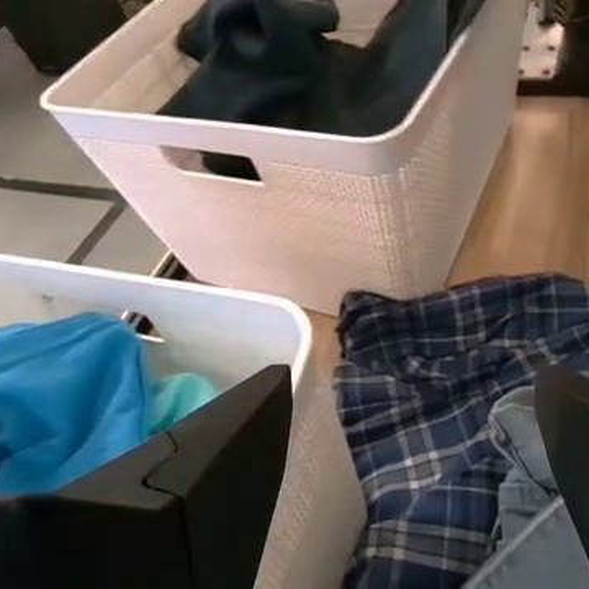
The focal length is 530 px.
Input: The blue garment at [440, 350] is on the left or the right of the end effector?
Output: Hmm, right.
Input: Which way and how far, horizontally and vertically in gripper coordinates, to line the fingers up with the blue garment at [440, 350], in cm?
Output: Move the gripper 4 centimetres to the right and 13 centimetres down.
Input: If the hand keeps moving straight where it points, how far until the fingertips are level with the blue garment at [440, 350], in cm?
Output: Something like 29 centimetres.
